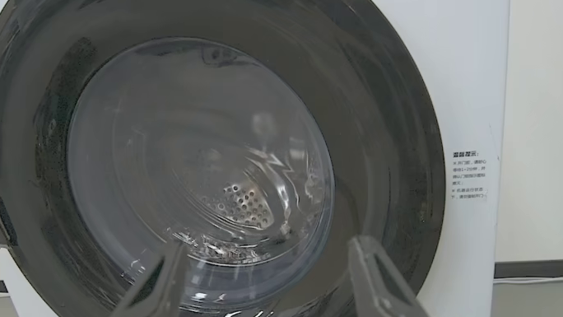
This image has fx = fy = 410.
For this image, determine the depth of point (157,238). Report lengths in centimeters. Depth: 47.4 cm.
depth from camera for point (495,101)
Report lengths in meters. I'd estimate 0.371 m.
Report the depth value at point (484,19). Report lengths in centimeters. That's 35.6 cm.
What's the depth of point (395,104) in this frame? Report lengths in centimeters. The camera is 34.3 cm from point (395,104).
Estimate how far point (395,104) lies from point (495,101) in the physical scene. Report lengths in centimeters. Just about 9.9 cm.
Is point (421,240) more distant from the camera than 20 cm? yes
